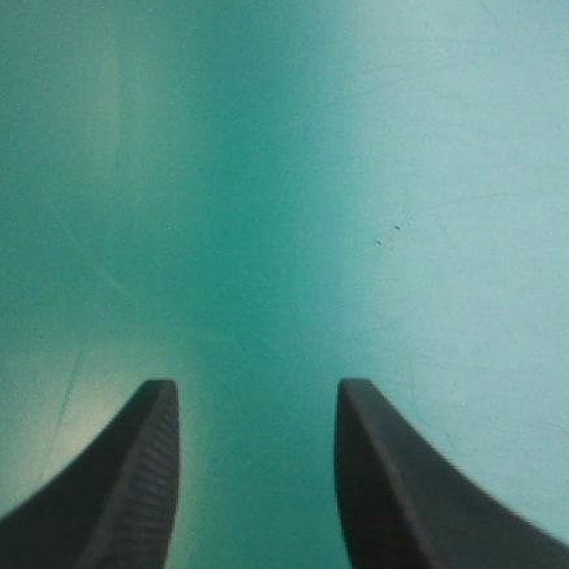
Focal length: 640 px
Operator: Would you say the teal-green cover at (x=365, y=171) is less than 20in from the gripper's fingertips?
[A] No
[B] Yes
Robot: [B]
